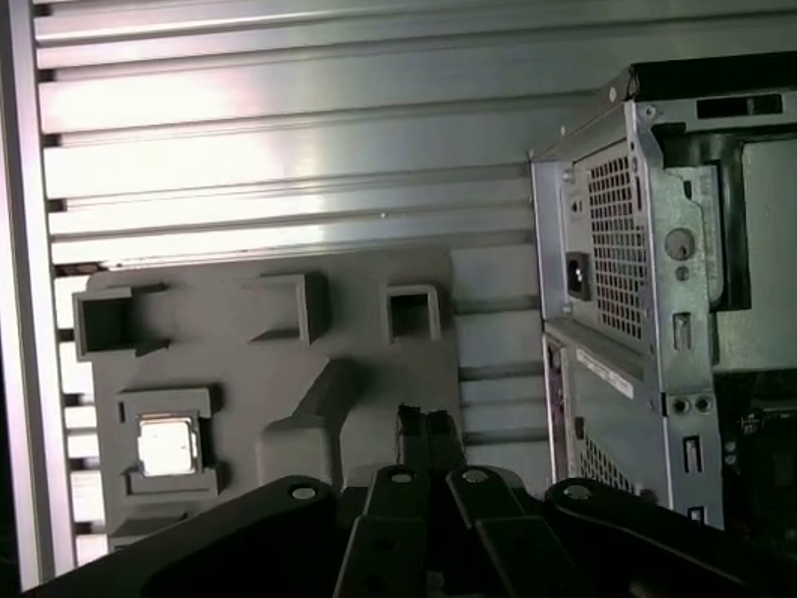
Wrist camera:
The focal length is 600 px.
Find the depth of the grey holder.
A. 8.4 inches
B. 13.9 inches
B. 13.9 inches
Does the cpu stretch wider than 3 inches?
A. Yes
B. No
B. No
